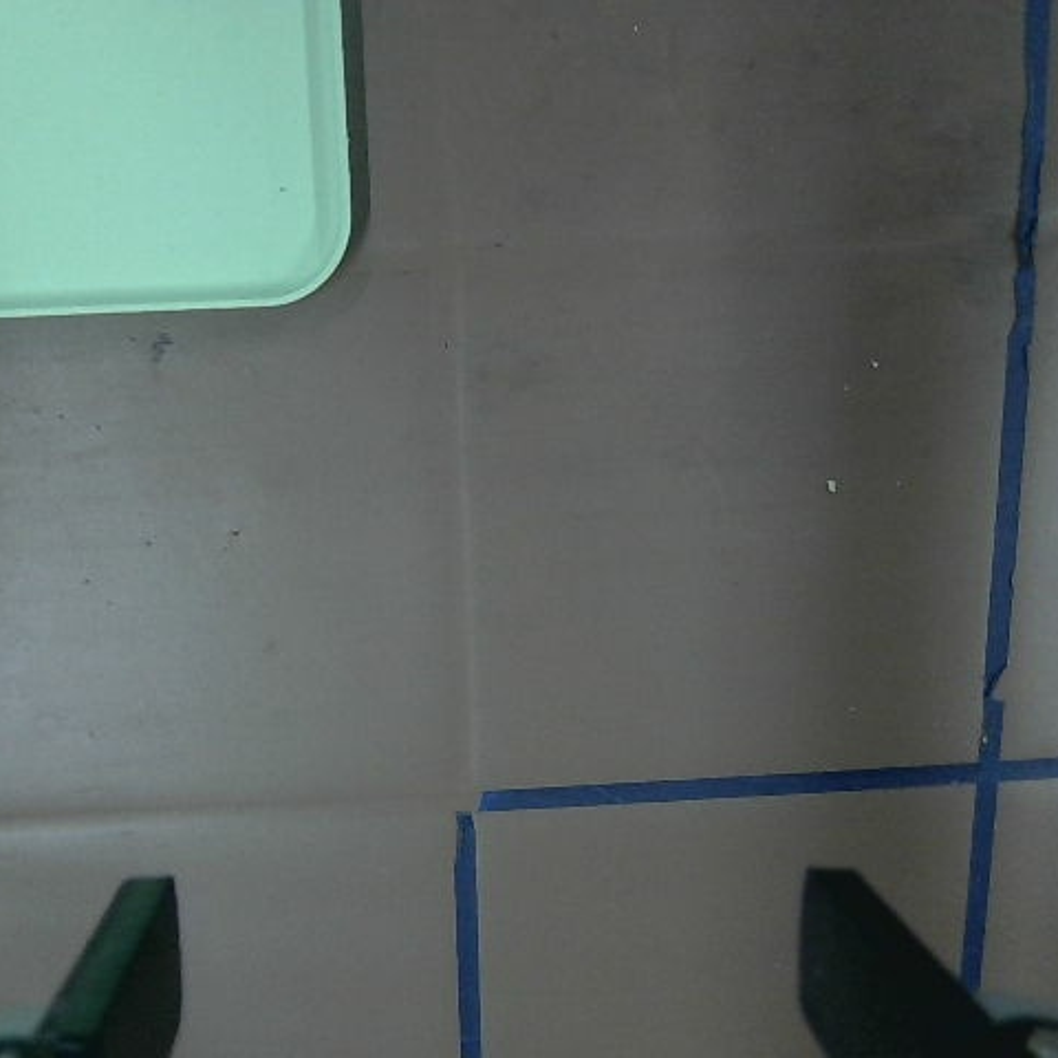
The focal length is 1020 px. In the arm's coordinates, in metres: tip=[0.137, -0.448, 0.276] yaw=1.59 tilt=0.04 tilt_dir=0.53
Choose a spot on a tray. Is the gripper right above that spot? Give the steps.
Tray: at (29, 155)
Where the gripper would land: (427, 577)
Gap right in the image ≈ -0.150 m
Gap up in the image ≈ 0.173 m
Image right, in the arm's axes = (cos(yaw), sin(yaw)) = (cos(1.59), sin(1.59)) = (-0.019, 1.000)
Image up, in the arm's axes = (-sin(yaw), cos(yaw)) = (-1.000, -0.019)
Move = gap right * image right + gap up * image up = -0.150 * (-0.019, 1.000) + 0.173 * (-1.000, -0.019) = (-0.170, -0.153) m
Goal = tip + move = (0.137, -0.448) + (-0.170, -0.153) = (-0.033, -0.601) m
Length of the move = sqrt((-0.170)^2 + (-0.153)^2) = 0.229 m
Lined up (within 0.02 m)? 0.229 >= 0.02, so no
